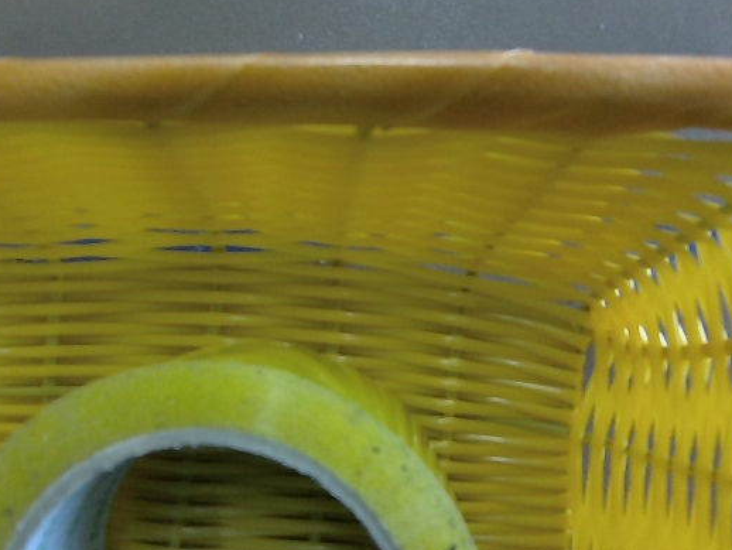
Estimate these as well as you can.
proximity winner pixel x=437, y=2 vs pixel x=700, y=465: Pixel x=700, y=465
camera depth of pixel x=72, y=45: 18.1 cm
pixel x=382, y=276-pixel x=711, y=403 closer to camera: Pixel x=711, y=403
